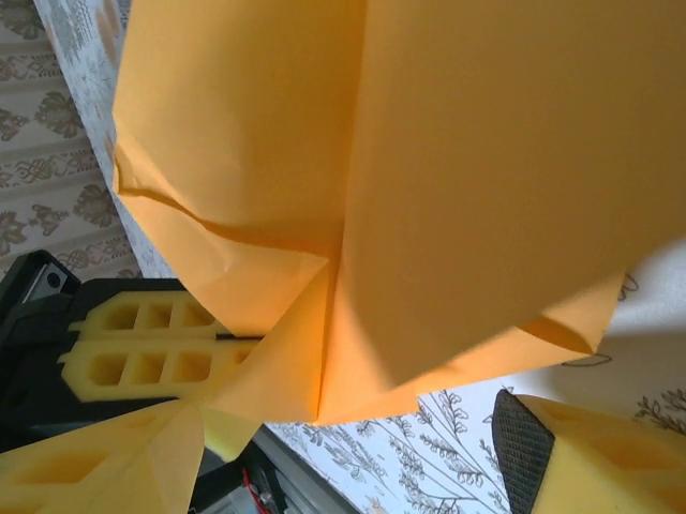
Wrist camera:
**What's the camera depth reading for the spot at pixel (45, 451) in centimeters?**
6.7

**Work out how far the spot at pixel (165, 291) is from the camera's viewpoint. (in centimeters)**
13.8

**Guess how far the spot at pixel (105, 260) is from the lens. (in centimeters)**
66.2

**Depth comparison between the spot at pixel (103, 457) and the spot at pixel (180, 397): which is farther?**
spot at pixel (180, 397)

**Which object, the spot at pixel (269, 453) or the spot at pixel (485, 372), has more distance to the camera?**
spot at pixel (269, 453)

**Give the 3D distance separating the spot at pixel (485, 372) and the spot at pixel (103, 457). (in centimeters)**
7.5

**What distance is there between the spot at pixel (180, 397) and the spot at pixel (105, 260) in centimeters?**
64.7

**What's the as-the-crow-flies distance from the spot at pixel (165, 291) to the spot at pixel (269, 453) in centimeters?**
26.5

